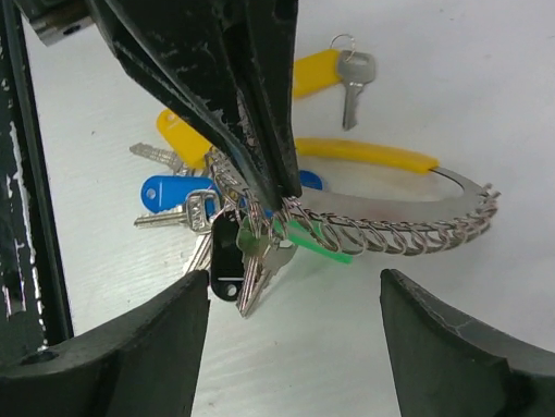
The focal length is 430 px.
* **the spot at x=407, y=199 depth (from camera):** 23.6 cm
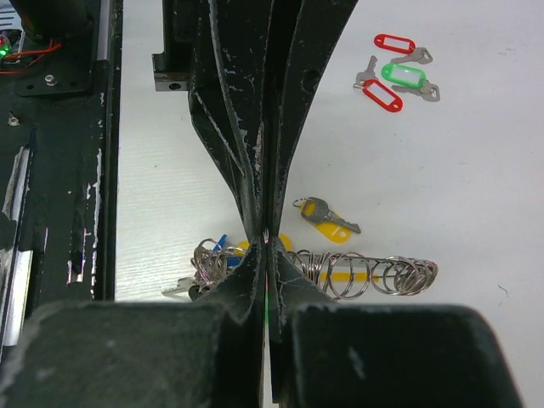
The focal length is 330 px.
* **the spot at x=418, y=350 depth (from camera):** 3.1 cm
